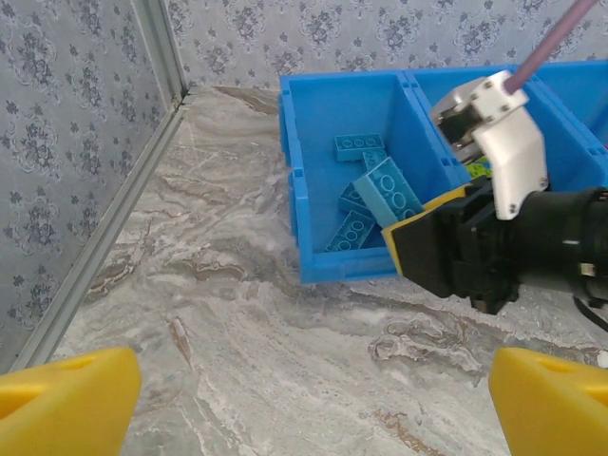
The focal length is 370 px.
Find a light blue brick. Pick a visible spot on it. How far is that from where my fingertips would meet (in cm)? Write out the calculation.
Where the fingertips would meet: at (313, 368), depth ≈ 9.3 cm
Light blue brick: at (383, 187), depth ≈ 28.1 cm
Ahead = object depth − fingertip depth = 28.1 − 9.3 = 18.8 cm
Right of the fingertips ≈ 5.5 cm
Down from the fingertips ≈ -6.6 cm
Distance = √(ahead² + right² + down²) = √(18.8² + 5.5² + (-6.6)²) = 20.7 cm
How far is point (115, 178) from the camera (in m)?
0.537
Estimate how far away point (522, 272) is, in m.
0.209
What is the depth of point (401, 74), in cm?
45.2
